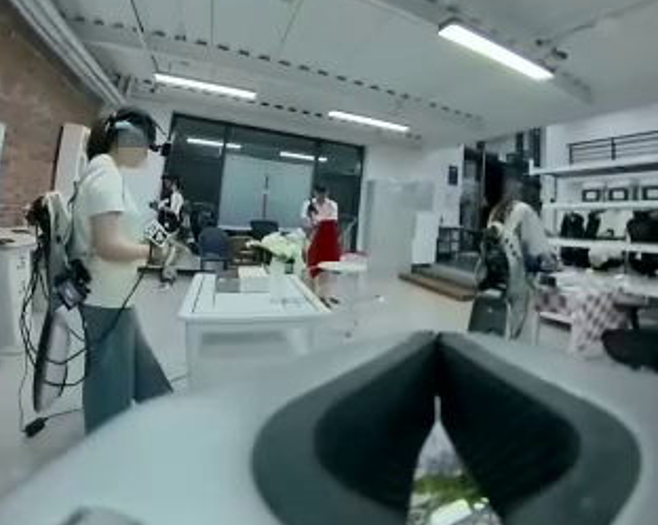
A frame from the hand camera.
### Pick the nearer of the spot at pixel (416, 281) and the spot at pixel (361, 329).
spot at pixel (361, 329)

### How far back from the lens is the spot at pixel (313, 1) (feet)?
6.7

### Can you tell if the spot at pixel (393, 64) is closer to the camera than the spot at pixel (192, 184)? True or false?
true

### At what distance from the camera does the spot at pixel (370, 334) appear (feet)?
10.6

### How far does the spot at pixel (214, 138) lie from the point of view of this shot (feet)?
15.1

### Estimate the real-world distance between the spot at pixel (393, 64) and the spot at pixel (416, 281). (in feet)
11.6

